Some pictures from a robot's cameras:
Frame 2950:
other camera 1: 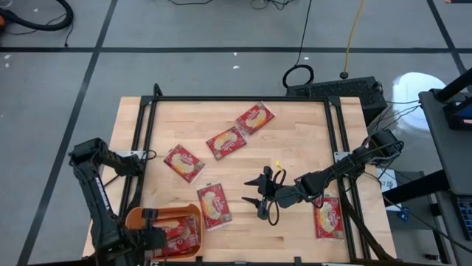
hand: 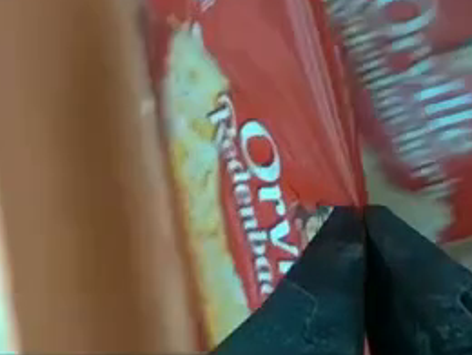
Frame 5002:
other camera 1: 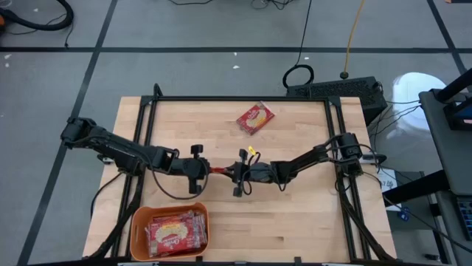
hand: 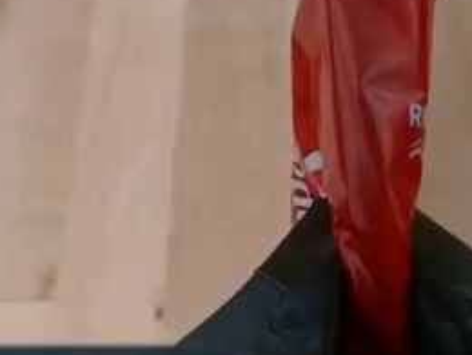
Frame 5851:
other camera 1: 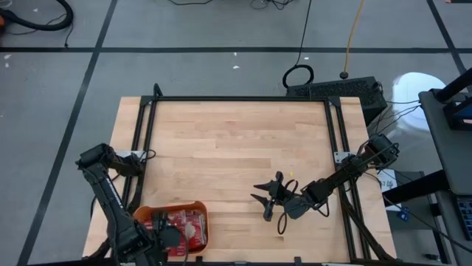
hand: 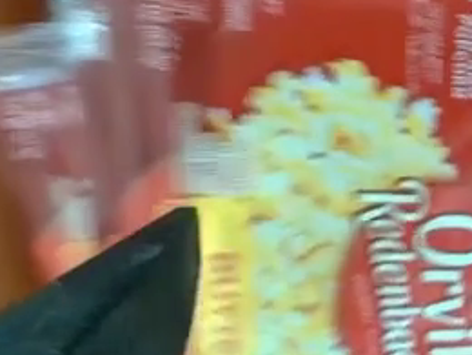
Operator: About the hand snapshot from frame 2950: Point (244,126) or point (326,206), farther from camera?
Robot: point (244,126)
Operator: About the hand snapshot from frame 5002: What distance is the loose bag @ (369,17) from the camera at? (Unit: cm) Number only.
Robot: 7.2
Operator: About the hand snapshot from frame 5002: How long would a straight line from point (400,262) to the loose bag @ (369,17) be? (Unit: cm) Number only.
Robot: 3.2
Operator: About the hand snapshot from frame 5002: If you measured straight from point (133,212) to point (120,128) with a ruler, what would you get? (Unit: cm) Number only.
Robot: 3.8
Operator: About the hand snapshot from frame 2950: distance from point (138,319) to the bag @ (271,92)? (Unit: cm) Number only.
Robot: 12.1
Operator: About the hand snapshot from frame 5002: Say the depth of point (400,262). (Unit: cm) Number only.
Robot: 7.5
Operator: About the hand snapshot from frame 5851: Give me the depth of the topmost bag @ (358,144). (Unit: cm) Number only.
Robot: 13.3
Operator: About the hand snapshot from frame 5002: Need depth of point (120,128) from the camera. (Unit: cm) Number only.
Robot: 25.6
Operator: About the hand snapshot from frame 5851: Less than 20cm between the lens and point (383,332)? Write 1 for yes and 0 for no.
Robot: 1
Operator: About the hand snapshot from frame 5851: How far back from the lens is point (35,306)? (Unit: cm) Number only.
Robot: 7.2
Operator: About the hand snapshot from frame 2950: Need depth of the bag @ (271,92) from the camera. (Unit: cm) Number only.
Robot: 12.9
